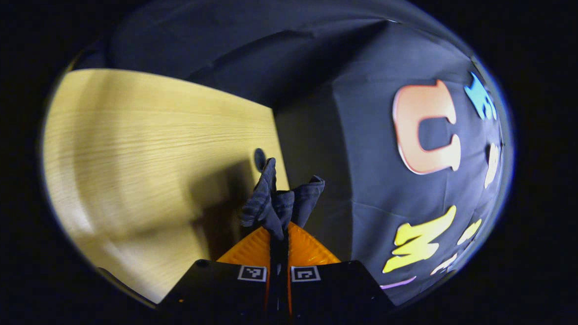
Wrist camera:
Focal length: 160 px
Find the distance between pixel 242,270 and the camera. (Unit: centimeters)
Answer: 6.3 cm.
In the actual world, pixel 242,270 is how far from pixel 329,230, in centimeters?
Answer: 42.6 cm.
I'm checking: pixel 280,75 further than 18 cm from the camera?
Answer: Yes.
